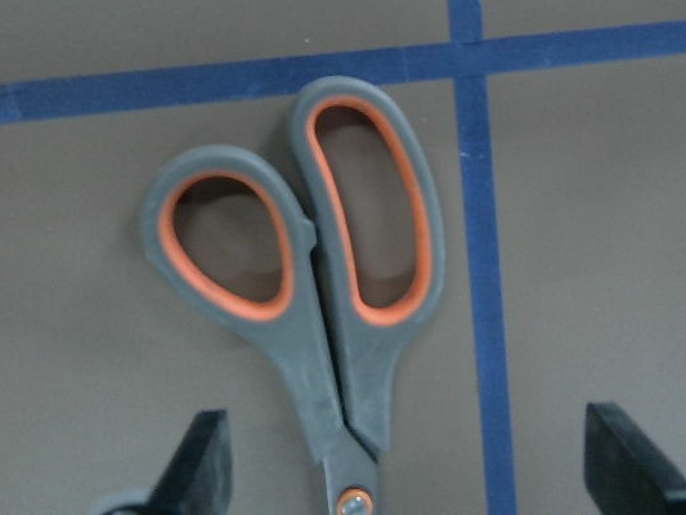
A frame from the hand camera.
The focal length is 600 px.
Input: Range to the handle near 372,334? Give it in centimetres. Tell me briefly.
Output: Looks like 16.7 cm.
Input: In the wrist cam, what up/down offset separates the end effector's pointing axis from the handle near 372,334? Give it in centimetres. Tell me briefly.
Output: Looks like 2.2 cm up.
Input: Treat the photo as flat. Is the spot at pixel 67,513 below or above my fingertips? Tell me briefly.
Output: The spot at pixel 67,513 appears below the fingertips in the photo.
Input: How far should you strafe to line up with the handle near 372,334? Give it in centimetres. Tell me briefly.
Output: Looks like 0.8 cm left.
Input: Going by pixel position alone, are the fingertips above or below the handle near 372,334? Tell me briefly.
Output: The fingertips appear below the handle near 372,334 in the image.
